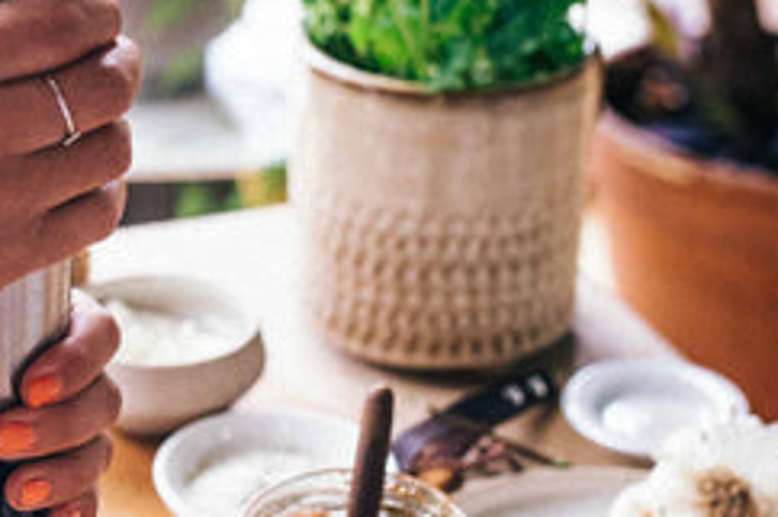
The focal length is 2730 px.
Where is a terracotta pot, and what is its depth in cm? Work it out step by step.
Pixel: (442, 213)
Edges: (303, 69), (560, 335)
Apparent size = sqrt((560 - 303)^2 + (335 - 69)^2) = 370 px
True size: about 16.2 cm
Depth = focal length * true size / apparent size = 2730 * 16.2 / 370 = 119.5 cm
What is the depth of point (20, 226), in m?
0.78
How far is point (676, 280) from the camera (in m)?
1.31
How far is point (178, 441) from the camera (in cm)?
112.3
